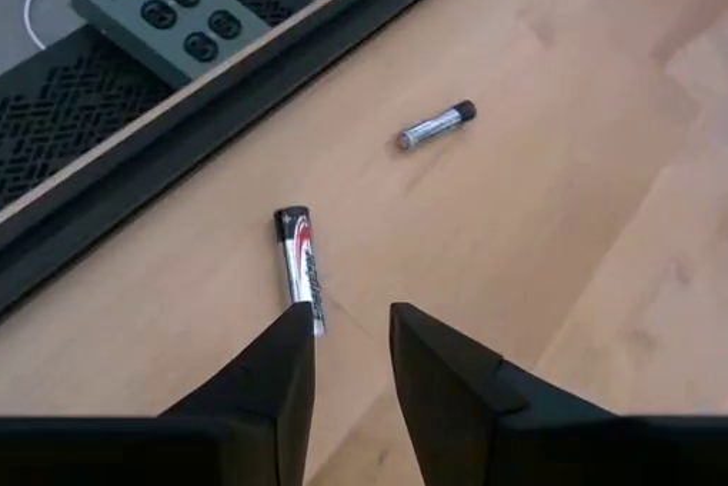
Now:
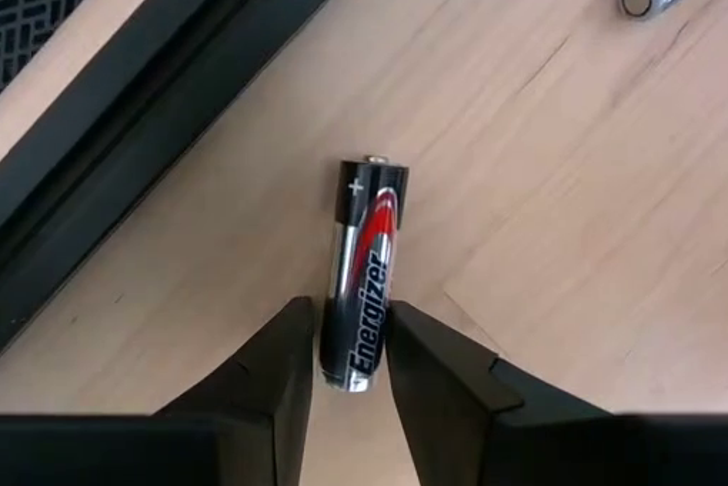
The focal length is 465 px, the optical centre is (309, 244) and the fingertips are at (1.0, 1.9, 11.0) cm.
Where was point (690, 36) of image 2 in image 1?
[437, 160]
